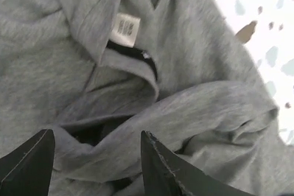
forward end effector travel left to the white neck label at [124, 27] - 8.4 centimeters
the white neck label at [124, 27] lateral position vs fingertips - Right by 1.7 centimeters
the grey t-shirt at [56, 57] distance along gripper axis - 7.4 centimeters
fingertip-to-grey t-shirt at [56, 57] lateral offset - Left by 3.1 centimeters
